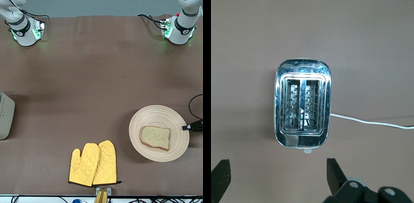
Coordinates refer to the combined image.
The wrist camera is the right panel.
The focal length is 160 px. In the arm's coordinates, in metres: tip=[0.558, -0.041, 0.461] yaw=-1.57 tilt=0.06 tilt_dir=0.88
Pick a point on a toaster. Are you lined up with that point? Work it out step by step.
Toaster: pixel (303, 110)
Spot straight below the gripper: (290, 113)
Error right in the image: about 0.039 m
Error up in the image: about 0.016 m
Image right, in the arm's axes = (cos(yaw), sin(yaw)) = (cos(-1.57), sin(-1.57)) = (0.001, -1.000)
Image up, in the arm's axes = (-sin(yaw), cos(yaw)) = (1.000, 0.001)
Move = error right * image right + error up * image up = 0.039 * (0.001, -1.000) + 0.016 * (1.000, 0.001) = (0.016, -0.039) m
Target = tip + move = (0.558, -0.041) + (0.016, -0.039) = (0.574, -0.080) m
Distance to move = sqrt(0.016^2 + (-0.039)^2) = 0.042 m
Lined up (within 0.02 m)? 0.042 >= 0.02, so no
